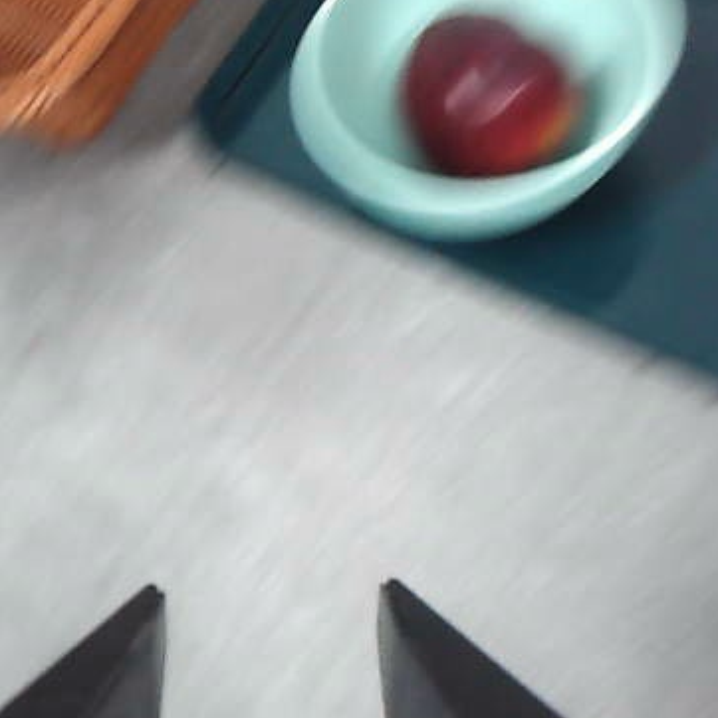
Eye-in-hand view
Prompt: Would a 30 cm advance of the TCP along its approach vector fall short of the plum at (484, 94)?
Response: No

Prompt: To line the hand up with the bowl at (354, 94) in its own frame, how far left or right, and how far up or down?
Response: 3.1 cm to the right, then 5.7 cm up

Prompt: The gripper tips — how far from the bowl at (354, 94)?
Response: 25.5 cm

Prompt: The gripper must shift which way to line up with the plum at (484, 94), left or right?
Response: Right

